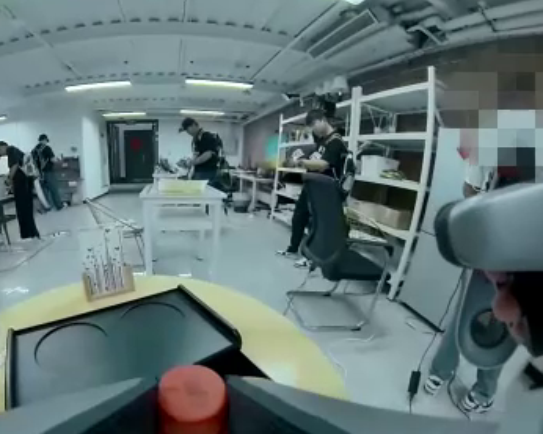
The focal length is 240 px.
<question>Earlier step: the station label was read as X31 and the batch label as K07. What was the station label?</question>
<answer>X31</answer>
<question>Depth estimate for the spot at 193,431, please.</question>
<answer>0.2 ft.</answer>
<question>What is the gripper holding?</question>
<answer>Nothing that can be seen</answer>
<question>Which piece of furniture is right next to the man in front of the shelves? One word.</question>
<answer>Chair</answer>
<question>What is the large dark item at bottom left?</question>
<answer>A black tray</answer>
